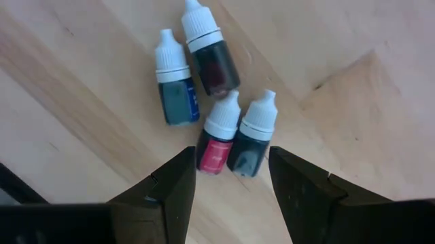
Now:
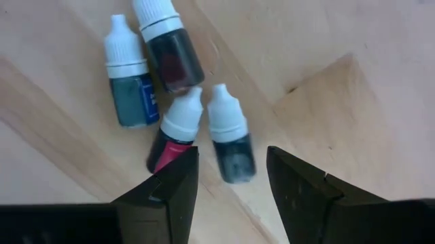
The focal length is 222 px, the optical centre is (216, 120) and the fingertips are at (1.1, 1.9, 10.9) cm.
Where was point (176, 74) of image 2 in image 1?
[217, 79]
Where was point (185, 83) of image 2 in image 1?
[225, 87]
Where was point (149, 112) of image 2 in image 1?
[191, 111]
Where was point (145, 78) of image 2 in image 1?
[189, 82]
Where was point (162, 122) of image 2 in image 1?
[205, 122]
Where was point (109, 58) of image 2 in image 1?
[159, 66]
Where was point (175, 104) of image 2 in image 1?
[216, 105]
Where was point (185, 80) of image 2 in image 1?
[225, 85]
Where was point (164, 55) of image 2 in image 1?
[208, 63]
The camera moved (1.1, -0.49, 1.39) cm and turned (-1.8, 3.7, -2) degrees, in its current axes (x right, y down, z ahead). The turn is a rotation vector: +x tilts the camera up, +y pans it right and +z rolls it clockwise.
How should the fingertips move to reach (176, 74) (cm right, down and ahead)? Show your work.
Match in image 1: (217, 79)
Lens distortion: small
With the camera's turn undone = (217, 79) rotated by (1.8, -3.7, 2) degrees = (204, 71)
Parallax in x = 204 − 176 = 28 px
Pixels from centre = 204 − 216 = -12 px
Depth = (focal length × move right − pixels from centre × move ahead) ÷ parallax = (222 × 1.1 − (-12) × 1.39) ÷ 28 = (244.2 − (-16.68)) ÷ 28 = 260.88 ÷ 28 = 9.3 cm
Right of the camera = (x − centre x) × depth ÷ focal length = (176 − 216) × 9.3 ÷ 222 = -1.7 cm
Down from the camera = (y − centre y) × depth ÷ focal length = (74 − 120) × 9.3 ÷ 222 = -1.9 cm
Offset = (right, down, depth) − fingertips = (-1.7, -1.9, 9.3) − (1.1, 1.9, 10.9) = (-2.8, -3.8, -1.6) cm
Would the fingertips close on that exact spot? no
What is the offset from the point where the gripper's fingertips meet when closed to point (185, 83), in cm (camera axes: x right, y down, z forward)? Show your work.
Match in image 1: (225, 87)
Lens distortion: small
With the camera's turn undone = (225, 87) rotated by (1.8, -3.7, 2) degrees = (212, 80)
Parallax in x = 212 − 185 = 27 px
Pixels from centre = 212 − 216 = -4 px
Depth = (focal length × move right − pixels from centre × move ahead) ÷ parallax = (222 × 1.1 − (-4) × 1.39) ÷ 27 = (244.2 − (-5.56)) ÷ 27 = 249.76 ÷ 27 = 9.3 cm
Right of the camera = (x − centre x) × depth ÷ focal length = (185 − 216) × 9.3 ÷ 222 = -1.3 cm
Down from the camera = (y − centre y) × depth ÷ focal length = (83 − 120) × 9.3 ÷ 222 = -1.6 cm
Offset = (right, down, depth) − fingertips = (-1.3, -1.6, 9.3) − (1.1, 1.9, 10.9) = (-2.4, -3.5, -1.6) cm
Would the fingertips close on that exact spot? no
